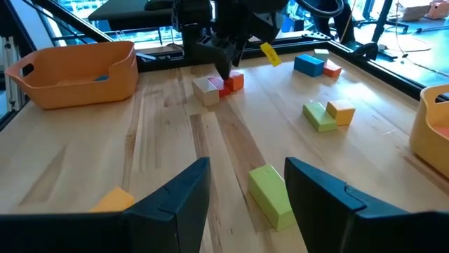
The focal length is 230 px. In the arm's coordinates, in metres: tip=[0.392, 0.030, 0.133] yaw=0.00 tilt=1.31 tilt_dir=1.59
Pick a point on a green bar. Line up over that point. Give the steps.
Green bar: pixel (270, 195)
Going straight down, the gripper lands: below the image
Gap right in the image ≈ 0.025 m
Gap up in the image ≈ 0.066 m
Image right, in the arm's axes = (cos(yaw), sin(yaw)) = (cos(0.00), sin(0.00)) = (1.000, 0.000)
Image up, in the arm's axes = (-sin(yaw), cos(yaw)) = (0.000, 1.000)
Move = gap right * image right + gap up * image up = 0.025 * (1.000, 0.000) + 0.066 * (0.000, 1.000) = (0.025, 0.066) m
Goal = tip + move = (0.392, 0.030) + (0.025, 0.066) = (0.417, 0.096) m
Length of the move = sqrt(0.025^2 + 0.066^2) = 0.071 m
Lined up before the move (within 0.02 m)? 0.071 >= 0.02, so no
